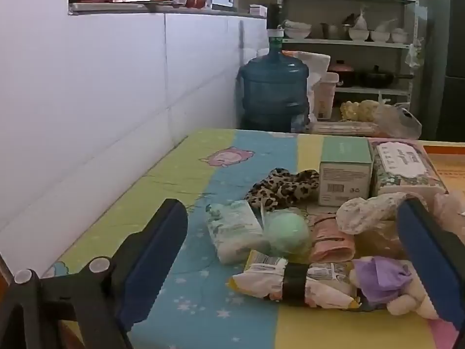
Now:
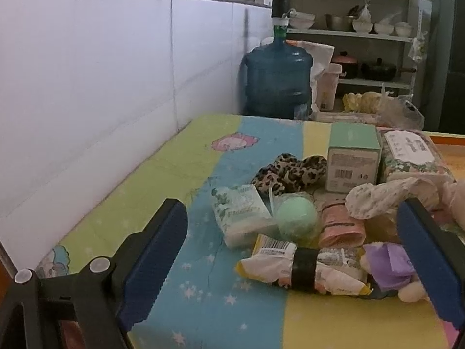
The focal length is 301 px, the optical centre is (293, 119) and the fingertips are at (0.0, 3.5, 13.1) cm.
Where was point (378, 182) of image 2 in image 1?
[369, 195]
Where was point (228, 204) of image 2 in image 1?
[221, 220]
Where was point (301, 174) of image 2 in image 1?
[293, 189]
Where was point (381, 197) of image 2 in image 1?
[369, 213]
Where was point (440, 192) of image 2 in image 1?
[430, 205]
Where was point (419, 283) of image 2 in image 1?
[411, 292]
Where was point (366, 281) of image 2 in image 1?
[356, 295]
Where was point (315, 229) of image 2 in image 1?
[306, 244]
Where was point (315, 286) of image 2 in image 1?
[305, 300]
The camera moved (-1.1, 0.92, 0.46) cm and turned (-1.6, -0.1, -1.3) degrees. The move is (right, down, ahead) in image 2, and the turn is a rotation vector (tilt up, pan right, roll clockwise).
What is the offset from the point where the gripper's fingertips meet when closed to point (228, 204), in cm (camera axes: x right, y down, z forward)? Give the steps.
In image 1: (221, 220)
Lens distortion: small
Corrected for the turn = (221, 220) rotated by (1.6, 0.1, 1.3) degrees = (220, 209)
Disparity in x = 220 - 228 = -8 px, too small to triangulate
Estimated depth ~ 30.4 cm
Right of the camera ~ -6.8 cm
Down from the camera ~ 9.0 cm
From the fingertips = (right, down, depth) - fingertips = (-6.8, 9.0, 30.4) - (0.0, 3.5, 13.1) = (-6.8, 5.5, 17.3) cm
Would the fingertips close on that exact spot? no
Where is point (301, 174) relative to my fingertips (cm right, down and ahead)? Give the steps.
In image 1: (293, 189)
Lens distortion: small
Corrected for the turn = (293, 189) rotated by (1.6, 0.1, 1.3) degrees = (292, 180)
Disparity in x = 292 - 301 = -9 px, too small to triangulate
Estimated depth ~ 37.1 cm
Right of the camera ~ 1.0 cm
Down from the camera ~ 7.0 cm
From the fingertips = (right, down, depth) - fingertips = (1.0, 7.0, 37.1) - (0.0, 3.5, 13.1) = (1.0, 3.5, 24.0) cm
Would the fingertips close on that exact spot? no
